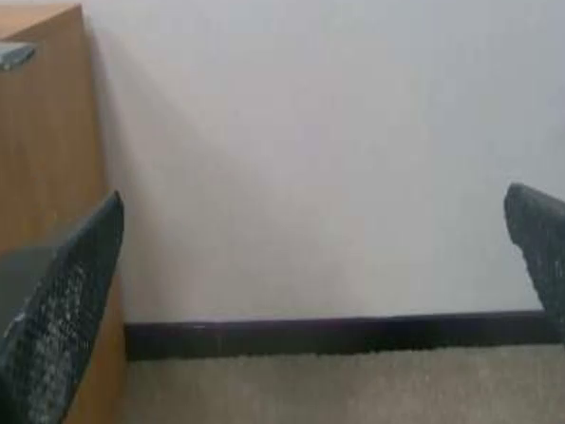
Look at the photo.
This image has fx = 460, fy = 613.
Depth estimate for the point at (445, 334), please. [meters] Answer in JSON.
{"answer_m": 0.817}
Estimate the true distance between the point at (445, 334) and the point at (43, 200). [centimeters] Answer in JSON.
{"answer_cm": 65.6}
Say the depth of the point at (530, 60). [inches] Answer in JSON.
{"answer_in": 25.9}
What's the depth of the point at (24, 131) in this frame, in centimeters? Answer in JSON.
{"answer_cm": 45.8}
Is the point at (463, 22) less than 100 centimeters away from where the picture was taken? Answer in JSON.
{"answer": true}
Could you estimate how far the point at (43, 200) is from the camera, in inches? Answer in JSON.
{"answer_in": 19.7}
